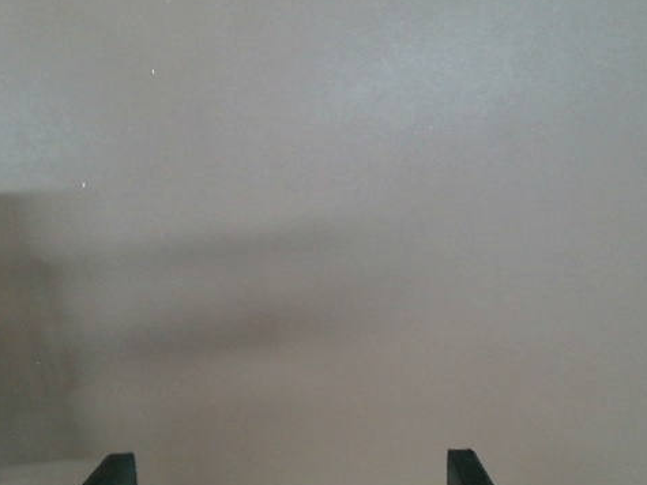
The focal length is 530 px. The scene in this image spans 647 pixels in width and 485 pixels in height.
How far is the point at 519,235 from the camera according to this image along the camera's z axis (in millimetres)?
599

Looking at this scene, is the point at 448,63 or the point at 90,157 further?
the point at 90,157

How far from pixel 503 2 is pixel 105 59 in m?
0.431

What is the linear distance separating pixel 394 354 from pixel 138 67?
17.36 inches

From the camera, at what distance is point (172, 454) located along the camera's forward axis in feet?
2.221

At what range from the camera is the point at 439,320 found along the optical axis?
623 mm

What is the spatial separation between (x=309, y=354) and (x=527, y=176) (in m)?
0.327

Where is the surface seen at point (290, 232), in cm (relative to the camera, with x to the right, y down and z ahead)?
(-3.8, -1.1, 61.4)

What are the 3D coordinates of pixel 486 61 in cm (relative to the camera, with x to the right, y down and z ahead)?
(17.4, -19.2, 56.7)

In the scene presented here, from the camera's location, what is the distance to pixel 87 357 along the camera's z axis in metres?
0.658

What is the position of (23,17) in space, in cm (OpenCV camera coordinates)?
(-32.8, -24.6, 58.6)

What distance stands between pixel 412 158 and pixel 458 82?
0.307ft

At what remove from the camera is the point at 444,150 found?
1.923ft

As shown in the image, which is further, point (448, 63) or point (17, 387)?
point (17, 387)

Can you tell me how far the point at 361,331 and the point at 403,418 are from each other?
12.7cm

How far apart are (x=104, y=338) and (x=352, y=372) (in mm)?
311

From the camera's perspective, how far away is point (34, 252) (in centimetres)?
63.6

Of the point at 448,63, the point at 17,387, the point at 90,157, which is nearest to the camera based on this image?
the point at 448,63

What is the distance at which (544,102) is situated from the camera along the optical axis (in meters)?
0.571

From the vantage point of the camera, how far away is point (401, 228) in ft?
1.986

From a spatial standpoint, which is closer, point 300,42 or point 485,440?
point 300,42

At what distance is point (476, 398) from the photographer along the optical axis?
63.8 cm

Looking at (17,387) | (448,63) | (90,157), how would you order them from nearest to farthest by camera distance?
(448,63) → (90,157) → (17,387)
